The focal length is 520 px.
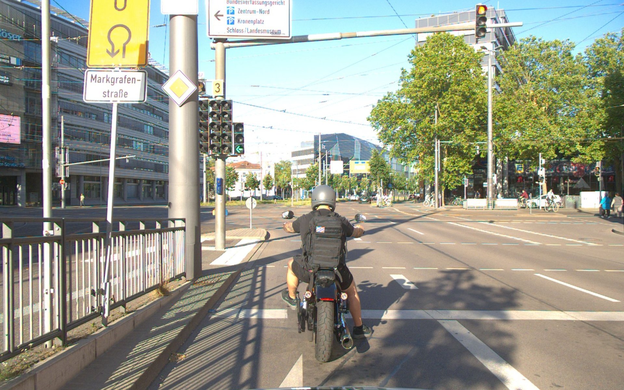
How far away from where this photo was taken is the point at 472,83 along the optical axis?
59.6m

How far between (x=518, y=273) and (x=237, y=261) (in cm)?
584

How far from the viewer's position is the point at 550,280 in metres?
9.63

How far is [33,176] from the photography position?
72.3m

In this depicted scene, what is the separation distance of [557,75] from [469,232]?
4620 cm

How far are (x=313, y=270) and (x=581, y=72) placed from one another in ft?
222

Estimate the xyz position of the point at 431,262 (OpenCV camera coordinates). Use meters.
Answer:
(2.61, 1.53, 11.98)

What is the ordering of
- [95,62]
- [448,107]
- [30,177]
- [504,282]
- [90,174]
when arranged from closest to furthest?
[95,62]
[504,282]
[448,107]
[30,177]
[90,174]

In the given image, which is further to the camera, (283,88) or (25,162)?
(25,162)

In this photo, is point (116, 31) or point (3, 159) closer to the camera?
point (116, 31)

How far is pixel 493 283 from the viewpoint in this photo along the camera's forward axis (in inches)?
365

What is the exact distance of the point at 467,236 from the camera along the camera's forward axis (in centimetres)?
1938

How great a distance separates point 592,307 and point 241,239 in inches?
445

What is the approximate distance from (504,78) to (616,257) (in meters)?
55.3

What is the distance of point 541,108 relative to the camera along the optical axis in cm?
6233

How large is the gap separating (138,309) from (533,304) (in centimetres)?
539

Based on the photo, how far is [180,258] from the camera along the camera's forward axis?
802 cm

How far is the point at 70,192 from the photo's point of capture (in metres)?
76.5

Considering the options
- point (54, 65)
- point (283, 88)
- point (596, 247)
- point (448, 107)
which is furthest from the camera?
point (448, 107)

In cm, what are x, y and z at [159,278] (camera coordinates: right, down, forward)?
(-204, 107, 679)

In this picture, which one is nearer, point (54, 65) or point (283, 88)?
point (54, 65)

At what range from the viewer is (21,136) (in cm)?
6590

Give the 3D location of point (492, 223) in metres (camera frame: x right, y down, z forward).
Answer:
(9.00, 1.57, 26.93)
